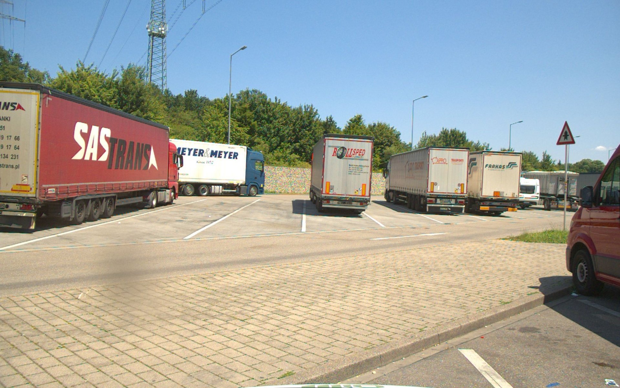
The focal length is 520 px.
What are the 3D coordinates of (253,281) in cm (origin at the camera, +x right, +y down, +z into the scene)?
(-92, 129, 785)

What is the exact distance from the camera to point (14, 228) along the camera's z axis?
51.7 ft

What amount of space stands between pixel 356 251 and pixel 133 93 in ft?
122

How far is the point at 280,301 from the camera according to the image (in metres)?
6.52

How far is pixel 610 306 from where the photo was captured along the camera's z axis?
7.26 metres

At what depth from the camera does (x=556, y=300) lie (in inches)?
300

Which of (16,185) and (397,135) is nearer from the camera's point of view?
(16,185)

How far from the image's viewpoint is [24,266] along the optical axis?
379 inches

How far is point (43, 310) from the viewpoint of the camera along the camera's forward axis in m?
5.75

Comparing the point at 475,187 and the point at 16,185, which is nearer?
the point at 16,185

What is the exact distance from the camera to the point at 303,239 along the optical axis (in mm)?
15850

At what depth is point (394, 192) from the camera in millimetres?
43213

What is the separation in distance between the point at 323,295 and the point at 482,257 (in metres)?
5.46

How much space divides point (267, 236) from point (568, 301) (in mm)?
10736

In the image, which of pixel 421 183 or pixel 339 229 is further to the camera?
pixel 421 183

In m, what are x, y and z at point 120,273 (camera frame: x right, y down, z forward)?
(-3.23, 1.31, 8.68)

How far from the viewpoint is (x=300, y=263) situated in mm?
9434

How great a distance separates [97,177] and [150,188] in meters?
6.42

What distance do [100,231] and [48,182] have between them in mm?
2108

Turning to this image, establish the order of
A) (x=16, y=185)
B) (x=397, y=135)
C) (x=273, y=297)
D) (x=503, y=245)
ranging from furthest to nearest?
(x=397, y=135) > (x=16, y=185) > (x=503, y=245) > (x=273, y=297)

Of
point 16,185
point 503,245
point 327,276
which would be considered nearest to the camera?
point 327,276

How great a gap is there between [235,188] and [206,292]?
120ft

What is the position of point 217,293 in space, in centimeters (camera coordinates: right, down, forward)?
(-127, 127, 678)
